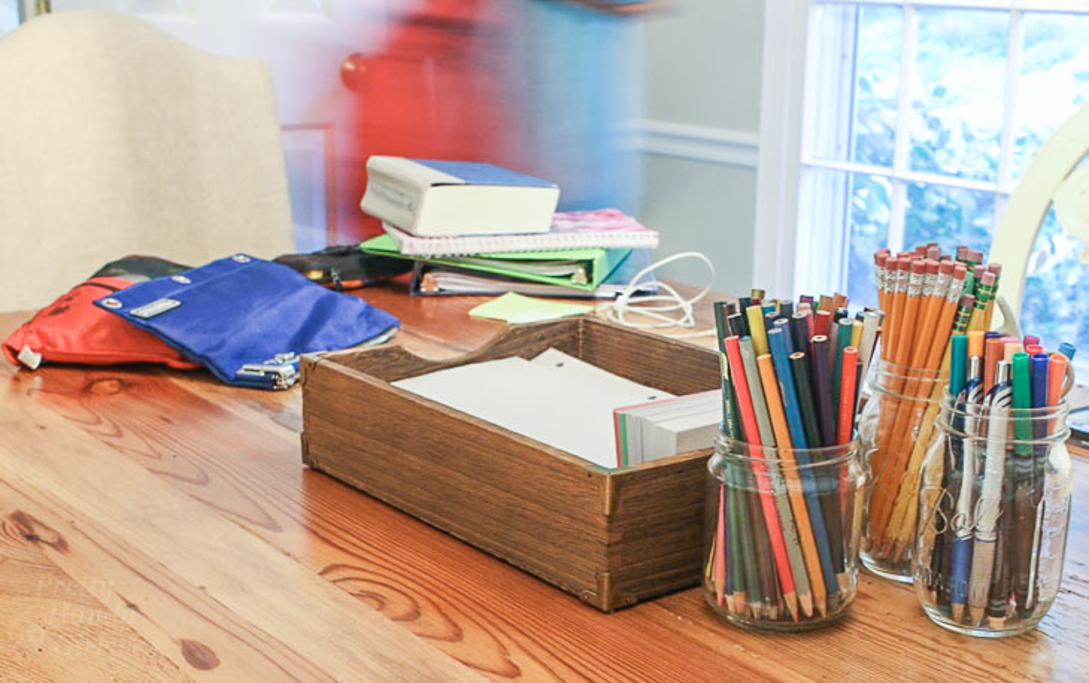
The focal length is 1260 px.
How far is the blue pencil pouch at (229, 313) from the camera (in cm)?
138.8
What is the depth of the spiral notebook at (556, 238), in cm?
177.0
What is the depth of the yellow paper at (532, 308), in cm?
167.1
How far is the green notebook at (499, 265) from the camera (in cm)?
176.8
